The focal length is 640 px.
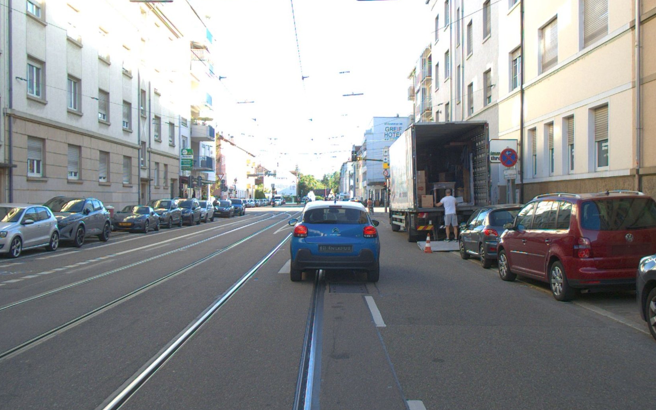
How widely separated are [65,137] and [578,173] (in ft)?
76.1

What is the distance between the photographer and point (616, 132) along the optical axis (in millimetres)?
16616

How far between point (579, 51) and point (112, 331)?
16.3m

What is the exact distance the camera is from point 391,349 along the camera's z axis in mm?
6595

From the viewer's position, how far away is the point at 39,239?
1943cm

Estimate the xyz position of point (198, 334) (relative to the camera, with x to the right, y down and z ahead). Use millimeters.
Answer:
(-1471, 1397, 7330)

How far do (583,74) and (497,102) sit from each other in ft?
31.1

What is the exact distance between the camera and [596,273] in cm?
912

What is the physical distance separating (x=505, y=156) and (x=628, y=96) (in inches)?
191

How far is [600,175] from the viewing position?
1755 cm

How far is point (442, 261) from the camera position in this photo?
16.2 metres

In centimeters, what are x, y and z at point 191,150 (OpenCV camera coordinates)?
(-1148, -442, 5446)

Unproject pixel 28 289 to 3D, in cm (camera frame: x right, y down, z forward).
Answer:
(-517, 139, 1122)

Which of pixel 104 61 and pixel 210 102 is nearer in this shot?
pixel 104 61

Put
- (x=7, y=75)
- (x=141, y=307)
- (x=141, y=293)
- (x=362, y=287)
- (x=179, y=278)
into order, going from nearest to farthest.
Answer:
1. (x=141, y=307)
2. (x=141, y=293)
3. (x=362, y=287)
4. (x=179, y=278)
5. (x=7, y=75)

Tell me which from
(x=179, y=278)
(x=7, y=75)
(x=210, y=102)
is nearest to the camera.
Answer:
(x=179, y=278)

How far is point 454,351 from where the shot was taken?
257 inches

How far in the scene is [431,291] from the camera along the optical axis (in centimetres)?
1073

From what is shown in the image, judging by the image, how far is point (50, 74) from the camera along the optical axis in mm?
29026

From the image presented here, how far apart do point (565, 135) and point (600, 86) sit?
304 cm

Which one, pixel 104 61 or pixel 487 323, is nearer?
pixel 487 323

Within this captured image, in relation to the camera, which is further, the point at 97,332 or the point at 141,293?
the point at 141,293

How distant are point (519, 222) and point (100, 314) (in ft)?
25.2
